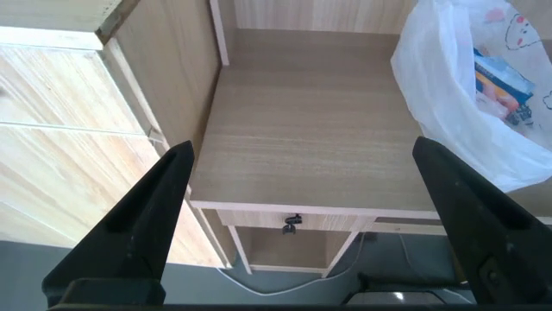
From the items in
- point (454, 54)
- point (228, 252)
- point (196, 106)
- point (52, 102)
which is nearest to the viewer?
point (52, 102)

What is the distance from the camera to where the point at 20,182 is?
0.537 meters

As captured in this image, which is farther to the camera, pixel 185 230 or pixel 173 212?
pixel 185 230

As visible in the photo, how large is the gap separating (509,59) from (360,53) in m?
0.273

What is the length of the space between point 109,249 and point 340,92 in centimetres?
55.8

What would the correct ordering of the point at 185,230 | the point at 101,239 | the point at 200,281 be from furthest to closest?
the point at 200,281
the point at 185,230
the point at 101,239

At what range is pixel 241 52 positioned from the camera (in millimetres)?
645

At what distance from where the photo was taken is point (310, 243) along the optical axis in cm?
99.3

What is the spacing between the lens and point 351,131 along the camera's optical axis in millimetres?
521

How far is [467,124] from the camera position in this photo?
1.263 feet

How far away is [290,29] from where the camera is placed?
69.1 centimetres

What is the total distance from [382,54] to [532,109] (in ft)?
1.017

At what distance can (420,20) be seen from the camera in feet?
1.527

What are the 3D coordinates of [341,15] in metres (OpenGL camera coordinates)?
(0.161, 0.333, -0.654)

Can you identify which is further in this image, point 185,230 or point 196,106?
point 185,230

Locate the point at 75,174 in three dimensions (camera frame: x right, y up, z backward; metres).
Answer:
(-0.329, -0.021, -0.483)

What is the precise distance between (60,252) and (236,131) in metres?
1.021

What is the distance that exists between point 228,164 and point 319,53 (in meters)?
0.346

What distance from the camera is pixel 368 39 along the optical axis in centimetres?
67.6

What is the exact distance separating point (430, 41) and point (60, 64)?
48.6 cm

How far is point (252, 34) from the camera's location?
2.236 feet

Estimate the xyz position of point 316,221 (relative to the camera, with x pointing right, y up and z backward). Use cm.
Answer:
(8.1, -11.1, -52.9)

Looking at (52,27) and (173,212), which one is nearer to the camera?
(173,212)
